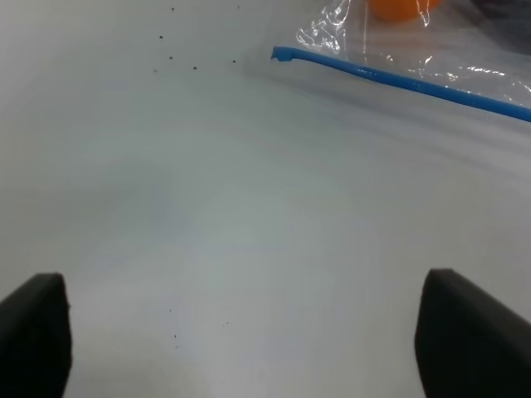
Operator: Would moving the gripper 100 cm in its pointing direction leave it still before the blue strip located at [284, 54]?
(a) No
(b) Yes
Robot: a
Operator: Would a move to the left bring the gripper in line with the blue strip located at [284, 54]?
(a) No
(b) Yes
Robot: a
